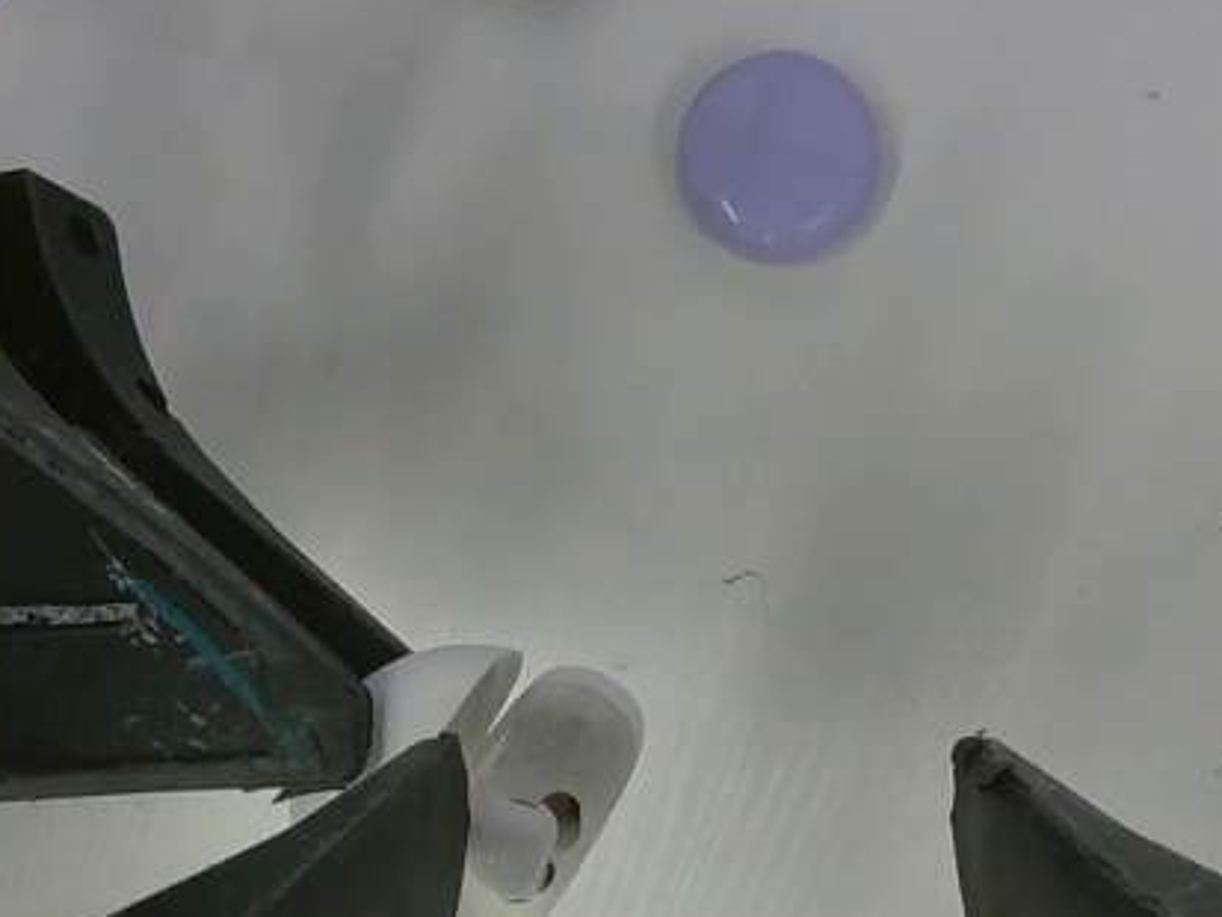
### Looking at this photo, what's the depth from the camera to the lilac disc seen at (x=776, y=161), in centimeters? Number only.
27

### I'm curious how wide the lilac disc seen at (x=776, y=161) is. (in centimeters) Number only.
5

